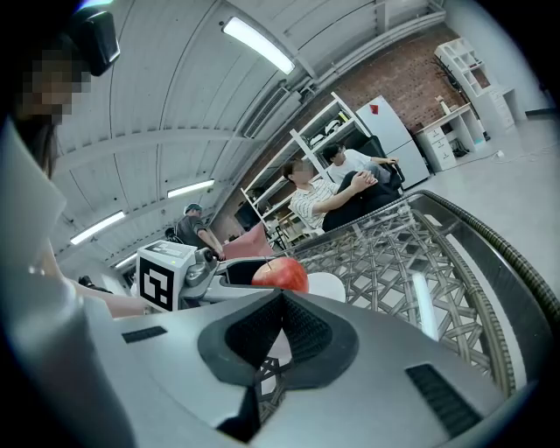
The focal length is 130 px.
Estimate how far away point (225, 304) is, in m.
0.078
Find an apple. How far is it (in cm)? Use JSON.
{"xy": [283, 273], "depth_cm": 15.7}
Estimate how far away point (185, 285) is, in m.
0.128
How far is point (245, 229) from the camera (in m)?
4.372
